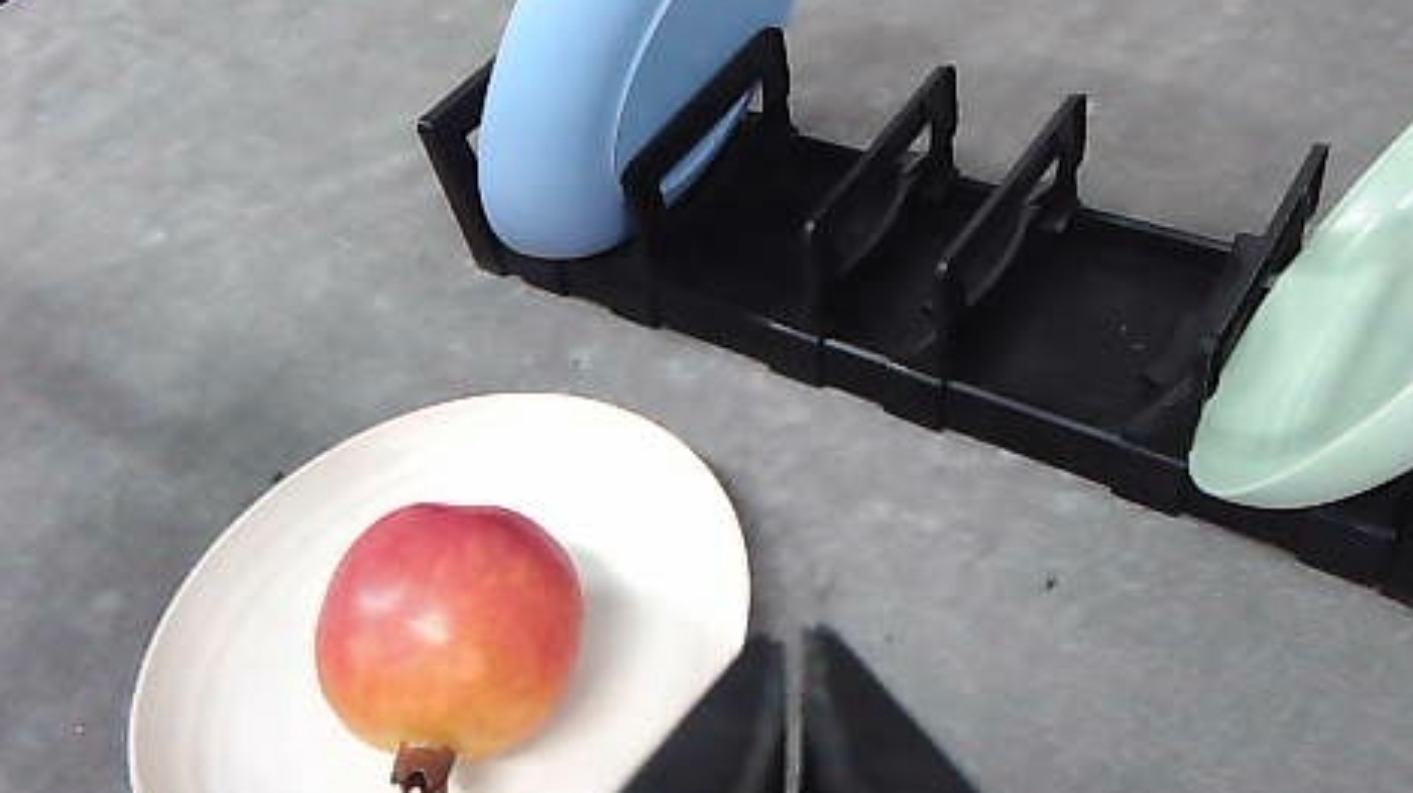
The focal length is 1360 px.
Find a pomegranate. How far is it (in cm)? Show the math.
Position in the image: (452, 637)
Edge pixels: (342, 725), (556, 542)
Apparent span = sqrt((556 - 342)^2 + (725 - 542)^2) = 282 px
Actual span ≈ 8.0 cm
Distance = focal length * actual span / apparent span = 1360 * 8.0 / 282 = 38.6 cm
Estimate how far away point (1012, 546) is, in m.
0.458
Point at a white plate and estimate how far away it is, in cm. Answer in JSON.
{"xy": [612, 506], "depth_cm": 48.6}
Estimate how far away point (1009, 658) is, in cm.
42.9
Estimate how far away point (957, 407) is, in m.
0.489
